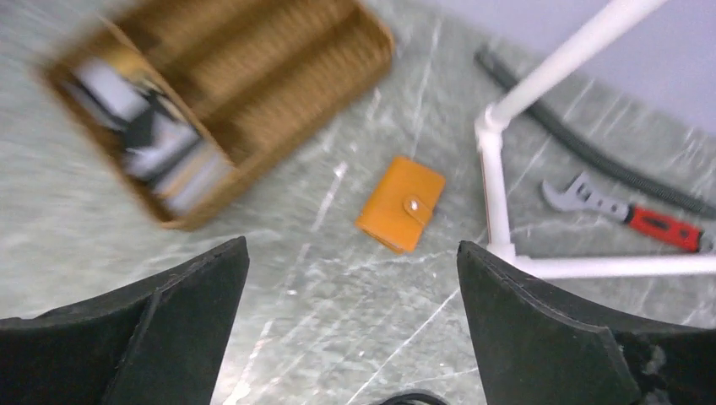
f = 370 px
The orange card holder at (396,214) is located 30 centimeters from the end effector's fingertips.
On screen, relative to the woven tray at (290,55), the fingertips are lower.
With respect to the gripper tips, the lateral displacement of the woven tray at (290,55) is 9 centimeters to the left.
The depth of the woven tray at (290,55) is 46 centimeters.
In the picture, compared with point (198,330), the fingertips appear higher.
